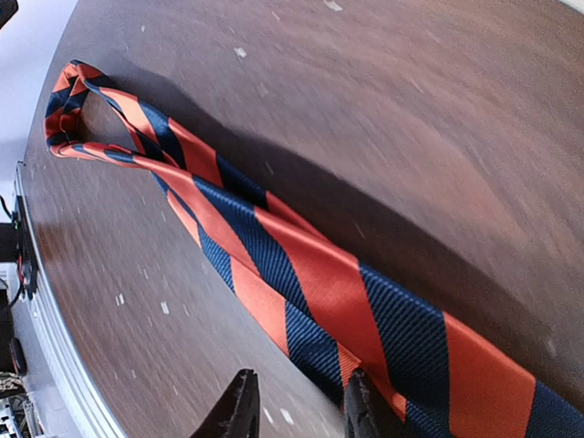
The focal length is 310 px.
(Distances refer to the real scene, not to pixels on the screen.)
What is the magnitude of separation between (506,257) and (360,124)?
0.198ft

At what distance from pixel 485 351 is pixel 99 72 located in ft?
0.940

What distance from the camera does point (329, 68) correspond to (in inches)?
3.96

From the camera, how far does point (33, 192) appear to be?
314mm

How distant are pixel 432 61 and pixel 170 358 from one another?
177 mm

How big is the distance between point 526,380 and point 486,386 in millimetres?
11

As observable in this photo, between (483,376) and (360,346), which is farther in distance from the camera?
(360,346)

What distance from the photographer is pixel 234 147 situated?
0.121m

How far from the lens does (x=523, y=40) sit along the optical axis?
6.7 cm

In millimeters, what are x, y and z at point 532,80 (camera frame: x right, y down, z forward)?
(70, -40, 67)

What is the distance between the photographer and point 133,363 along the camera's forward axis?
0.166m

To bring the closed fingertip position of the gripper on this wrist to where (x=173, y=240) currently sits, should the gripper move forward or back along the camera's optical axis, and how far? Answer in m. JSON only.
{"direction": "forward", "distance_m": 0.048}

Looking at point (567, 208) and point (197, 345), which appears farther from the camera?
point (197, 345)

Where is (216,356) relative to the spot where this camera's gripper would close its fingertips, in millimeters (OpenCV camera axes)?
(-37, 8, 34)

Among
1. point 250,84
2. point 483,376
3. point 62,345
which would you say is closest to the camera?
point 483,376

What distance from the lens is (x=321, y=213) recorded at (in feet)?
0.333

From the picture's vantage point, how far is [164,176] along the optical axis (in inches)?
4.93

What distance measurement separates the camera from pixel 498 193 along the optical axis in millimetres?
74

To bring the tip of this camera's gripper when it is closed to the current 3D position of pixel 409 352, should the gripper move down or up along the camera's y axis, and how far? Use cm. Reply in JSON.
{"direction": "up", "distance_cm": 1.8}

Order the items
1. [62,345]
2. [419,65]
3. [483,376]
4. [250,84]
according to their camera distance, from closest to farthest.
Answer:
[483,376]
[419,65]
[250,84]
[62,345]

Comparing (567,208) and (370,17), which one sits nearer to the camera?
(567,208)

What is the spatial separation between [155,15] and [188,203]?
0.486 ft

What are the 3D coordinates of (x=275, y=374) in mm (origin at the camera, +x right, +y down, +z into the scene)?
(-8, 61, 110)

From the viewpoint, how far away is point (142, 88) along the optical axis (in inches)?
6.40

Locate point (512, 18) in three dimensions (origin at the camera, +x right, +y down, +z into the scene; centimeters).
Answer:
(6.9, -6.3, 6.8)

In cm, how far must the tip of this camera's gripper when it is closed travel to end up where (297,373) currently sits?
1.3

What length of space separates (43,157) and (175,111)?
0.293 meters
